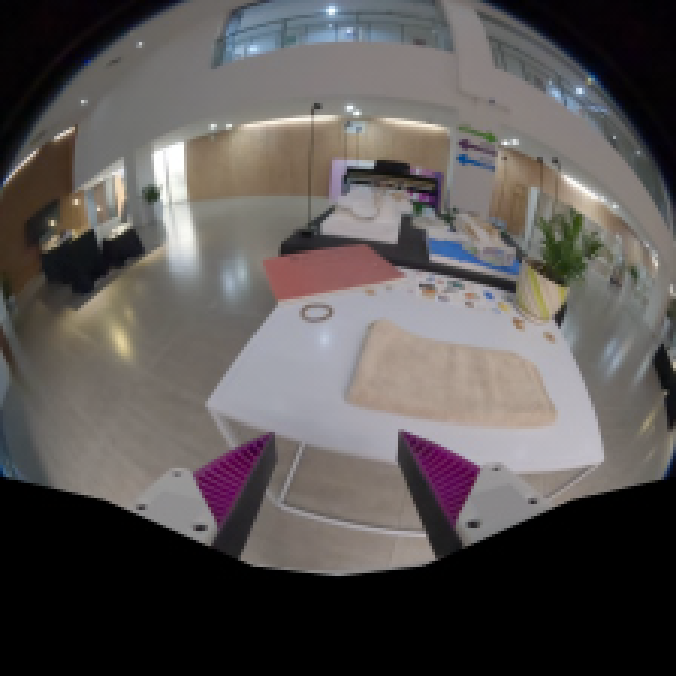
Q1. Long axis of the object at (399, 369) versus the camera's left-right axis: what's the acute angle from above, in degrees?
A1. 15°

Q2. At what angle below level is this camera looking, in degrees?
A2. 41°

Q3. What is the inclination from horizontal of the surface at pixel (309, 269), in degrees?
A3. 1°

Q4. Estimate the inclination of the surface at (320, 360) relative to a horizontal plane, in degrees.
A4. 0°

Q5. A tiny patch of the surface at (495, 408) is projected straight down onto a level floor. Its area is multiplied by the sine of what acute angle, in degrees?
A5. 88°

